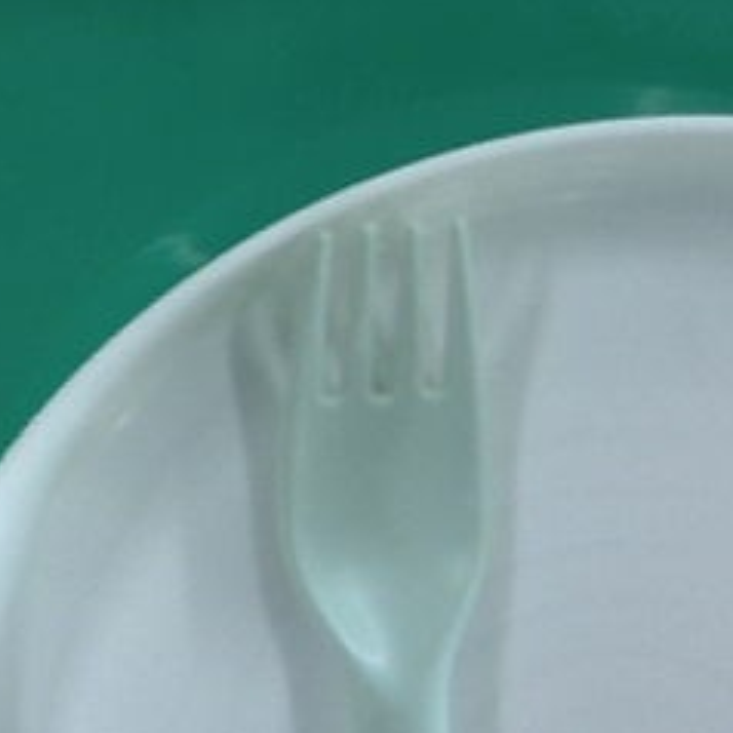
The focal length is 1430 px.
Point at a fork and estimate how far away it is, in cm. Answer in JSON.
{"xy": [386, 475], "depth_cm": 17.7}
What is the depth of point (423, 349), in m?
0.175
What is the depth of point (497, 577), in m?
0.181
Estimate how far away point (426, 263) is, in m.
0.173
